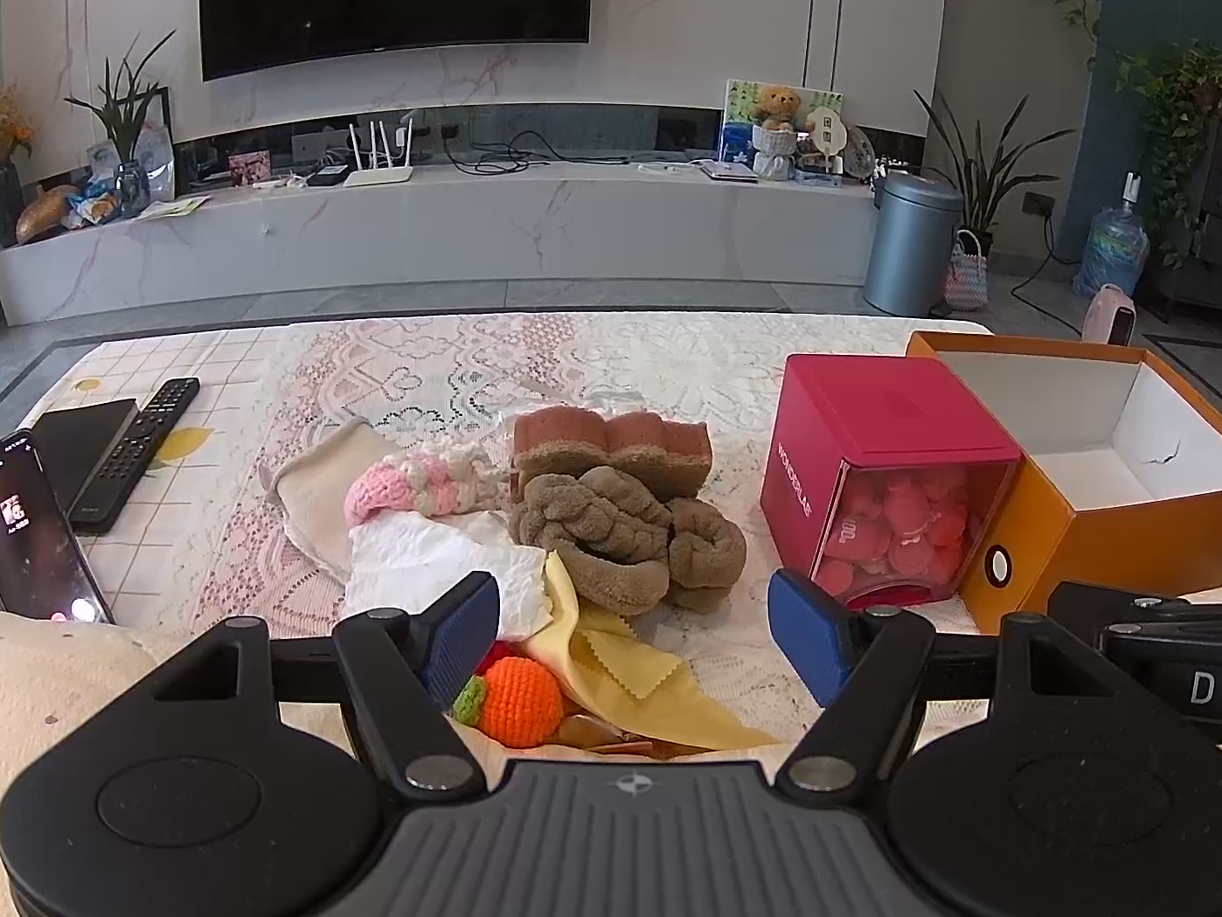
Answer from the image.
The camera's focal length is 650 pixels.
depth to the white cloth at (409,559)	0.33 metres
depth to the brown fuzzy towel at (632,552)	0.34 metres
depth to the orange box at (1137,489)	0.48 metres
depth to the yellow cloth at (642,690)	0.30 metres
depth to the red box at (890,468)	0.32 metres
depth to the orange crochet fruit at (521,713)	0.25 metres
